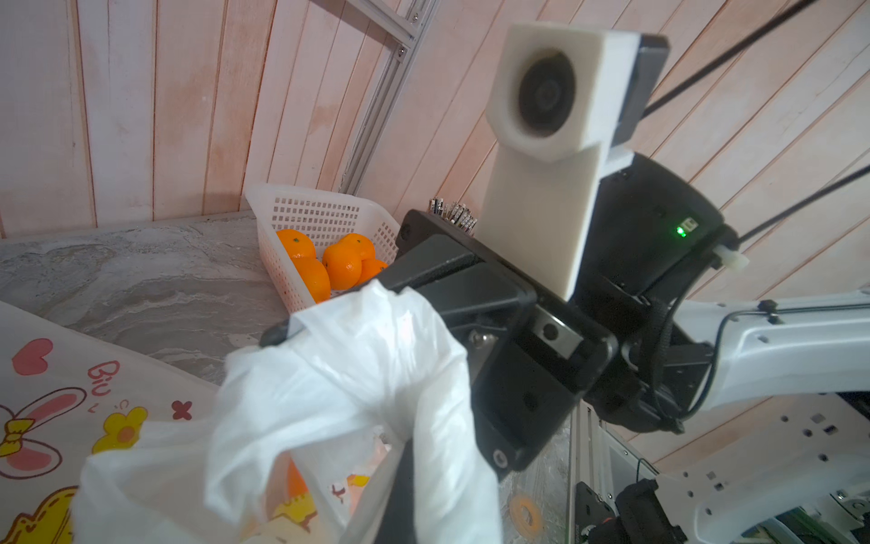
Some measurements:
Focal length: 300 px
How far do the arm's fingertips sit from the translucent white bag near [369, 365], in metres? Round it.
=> I estimate 0.04 metres.
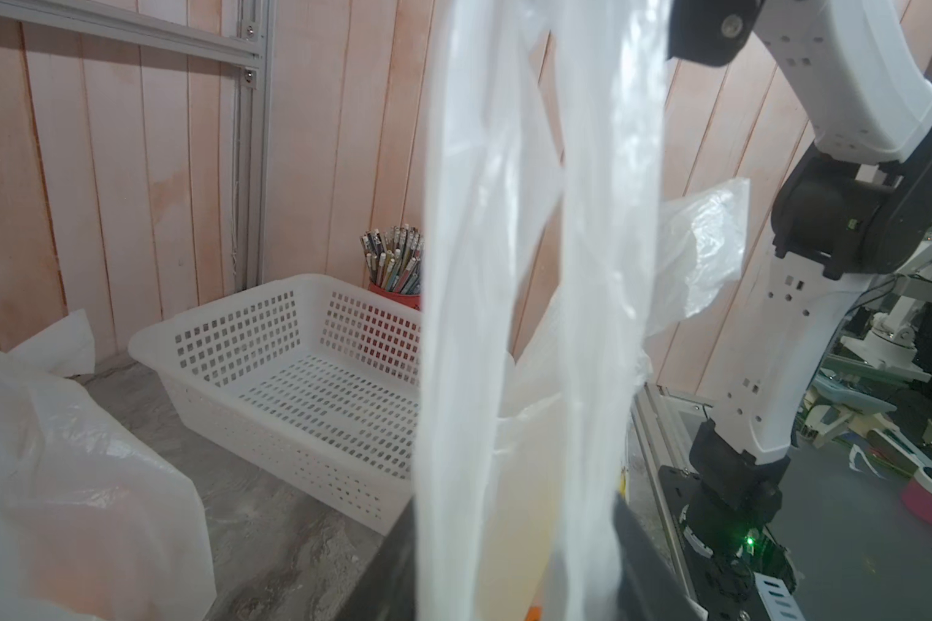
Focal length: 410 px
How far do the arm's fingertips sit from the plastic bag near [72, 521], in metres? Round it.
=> I estimate 0.30 metres.
